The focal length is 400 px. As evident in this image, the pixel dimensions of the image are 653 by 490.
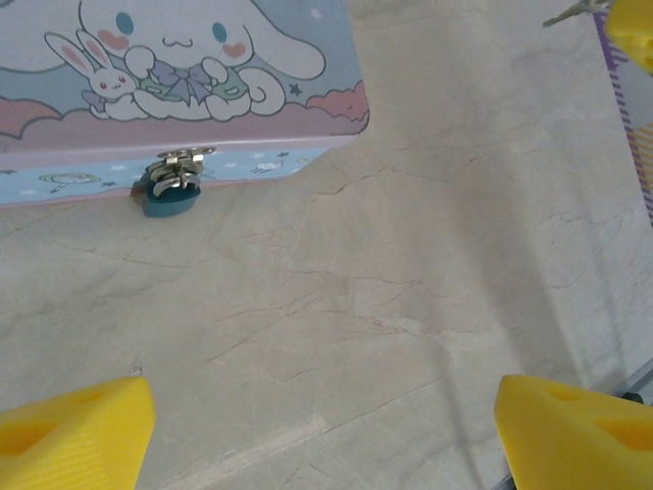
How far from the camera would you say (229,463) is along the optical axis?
20.6cm

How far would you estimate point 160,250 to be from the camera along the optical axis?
206 mm

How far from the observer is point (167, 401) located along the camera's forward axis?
0.197 meters

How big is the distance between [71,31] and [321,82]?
96mm

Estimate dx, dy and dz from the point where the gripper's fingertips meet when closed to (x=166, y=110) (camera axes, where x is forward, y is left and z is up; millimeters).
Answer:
(51, 56, 84)

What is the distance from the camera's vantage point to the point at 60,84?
0.128 meters

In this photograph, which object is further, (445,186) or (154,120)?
(445,186)

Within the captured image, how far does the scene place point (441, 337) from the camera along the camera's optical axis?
29.1 centimetres

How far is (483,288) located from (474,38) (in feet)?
0.762

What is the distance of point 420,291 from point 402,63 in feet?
0.588

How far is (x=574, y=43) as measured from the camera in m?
0.466

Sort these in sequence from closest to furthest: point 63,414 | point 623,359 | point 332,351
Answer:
point 63,414 < point 332,351 < point 623,359

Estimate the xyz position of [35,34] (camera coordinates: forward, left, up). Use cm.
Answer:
(12.7, 9.1, 6.8)

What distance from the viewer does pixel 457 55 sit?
1.156ft

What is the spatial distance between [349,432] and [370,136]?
0.650ft

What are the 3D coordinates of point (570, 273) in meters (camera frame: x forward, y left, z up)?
(0.388, -0.244, -0.026)

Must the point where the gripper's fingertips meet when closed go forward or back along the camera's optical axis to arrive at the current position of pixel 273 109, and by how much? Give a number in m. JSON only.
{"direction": "forward", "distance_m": 0.073}

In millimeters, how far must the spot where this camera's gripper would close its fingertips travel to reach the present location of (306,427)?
154

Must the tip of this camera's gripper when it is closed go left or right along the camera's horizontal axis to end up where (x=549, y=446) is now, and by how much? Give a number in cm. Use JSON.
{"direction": "right", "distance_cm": 4.2}

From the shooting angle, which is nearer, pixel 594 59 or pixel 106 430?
pixel 106 430

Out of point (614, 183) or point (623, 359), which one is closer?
point (623, 359)

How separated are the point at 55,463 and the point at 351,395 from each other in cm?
20.4

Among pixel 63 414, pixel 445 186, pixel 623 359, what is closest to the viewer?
pixel 63 414

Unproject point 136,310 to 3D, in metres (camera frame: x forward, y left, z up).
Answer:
(0.196, 0.091, -0.032)

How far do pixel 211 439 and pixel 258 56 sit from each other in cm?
18.4

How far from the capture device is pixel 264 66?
0.167 meters

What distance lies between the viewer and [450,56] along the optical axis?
0.347m
